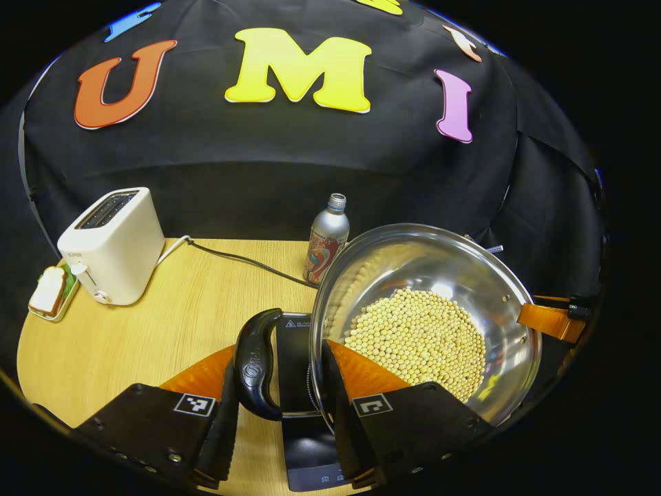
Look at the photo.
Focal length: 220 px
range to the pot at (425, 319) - 20.5 cm
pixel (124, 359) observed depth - 17.5 cm
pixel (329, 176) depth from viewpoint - 54.6 cm
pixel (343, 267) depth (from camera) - 17.0 cm
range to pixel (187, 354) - 23.1 cm
